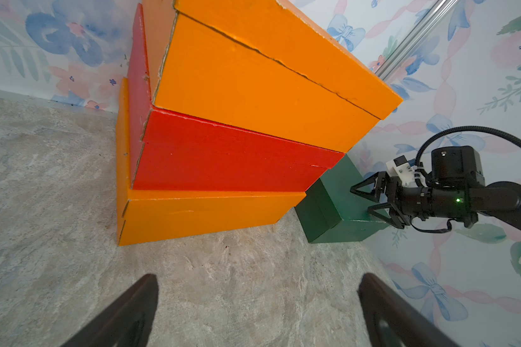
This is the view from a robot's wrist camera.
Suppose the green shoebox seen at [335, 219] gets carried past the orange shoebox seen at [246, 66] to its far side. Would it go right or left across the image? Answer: Left
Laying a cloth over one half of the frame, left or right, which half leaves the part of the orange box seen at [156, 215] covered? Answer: Left
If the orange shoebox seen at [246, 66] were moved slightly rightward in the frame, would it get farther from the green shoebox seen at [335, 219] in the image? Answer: No
